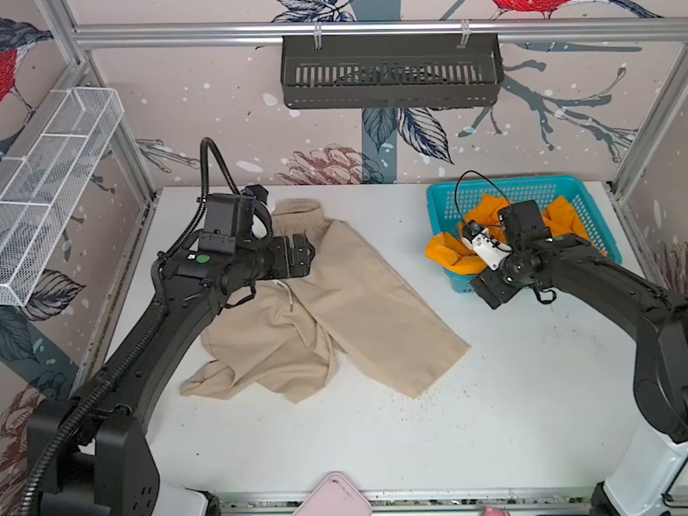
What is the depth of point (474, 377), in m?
0.924
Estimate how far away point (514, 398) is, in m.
0.891
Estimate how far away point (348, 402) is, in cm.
89.0
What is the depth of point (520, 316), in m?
0.984
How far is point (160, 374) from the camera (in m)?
0.495
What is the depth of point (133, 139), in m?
1.151
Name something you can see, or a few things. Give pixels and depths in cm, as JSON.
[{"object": "aluminium horizontal frame bar", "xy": [398, 32], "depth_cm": 95.5}, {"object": "black hanging wire basket", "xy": [315, 76], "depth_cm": 95.1}]
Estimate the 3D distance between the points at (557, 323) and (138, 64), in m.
0.988
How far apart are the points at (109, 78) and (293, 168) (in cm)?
43.7
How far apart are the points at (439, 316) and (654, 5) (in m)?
0.713
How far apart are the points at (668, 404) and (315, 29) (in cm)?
79.3
